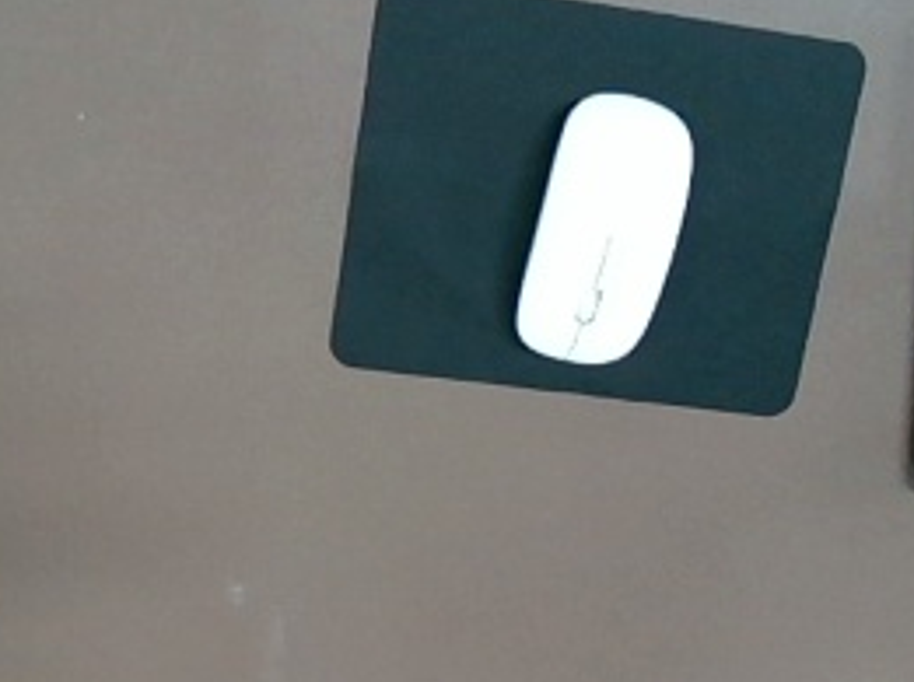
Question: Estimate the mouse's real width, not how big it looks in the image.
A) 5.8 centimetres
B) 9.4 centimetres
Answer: A

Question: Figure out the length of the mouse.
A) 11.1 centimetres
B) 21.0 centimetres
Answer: A

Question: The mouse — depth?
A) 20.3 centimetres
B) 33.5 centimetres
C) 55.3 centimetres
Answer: C

